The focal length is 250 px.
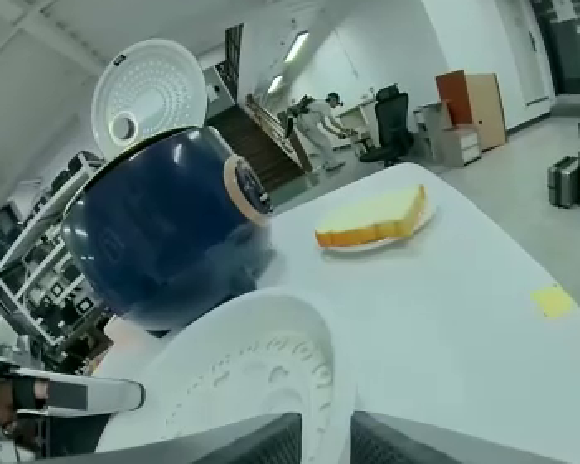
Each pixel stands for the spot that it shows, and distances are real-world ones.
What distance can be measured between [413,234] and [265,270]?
0.700ft

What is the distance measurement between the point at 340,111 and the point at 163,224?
4.597m

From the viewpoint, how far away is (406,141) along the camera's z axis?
8.690 feet

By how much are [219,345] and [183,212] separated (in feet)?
0.506

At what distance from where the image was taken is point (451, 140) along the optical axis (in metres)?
2.371

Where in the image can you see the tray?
(251, 368)

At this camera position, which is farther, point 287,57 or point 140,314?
point 287,57

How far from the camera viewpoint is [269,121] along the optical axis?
17.348ft

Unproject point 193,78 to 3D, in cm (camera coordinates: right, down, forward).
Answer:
(-18.1, -28.7, 44.2)

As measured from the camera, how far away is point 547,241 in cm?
95.7

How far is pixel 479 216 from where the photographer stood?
0.221 m

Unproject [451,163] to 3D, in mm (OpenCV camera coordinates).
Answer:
(1754, -843, 2479)

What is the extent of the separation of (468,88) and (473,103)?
17.2 centimetres

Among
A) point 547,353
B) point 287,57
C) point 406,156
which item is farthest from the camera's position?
point 287,57

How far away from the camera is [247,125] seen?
17.601 ft

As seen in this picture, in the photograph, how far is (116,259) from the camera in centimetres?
25.8

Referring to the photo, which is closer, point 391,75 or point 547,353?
point 547,353

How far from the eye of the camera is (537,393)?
0.214 ft
